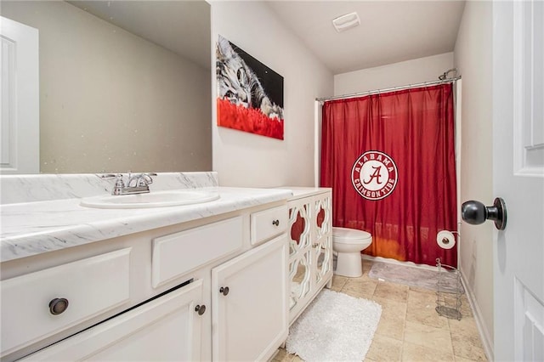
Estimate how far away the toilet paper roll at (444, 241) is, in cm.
192.6
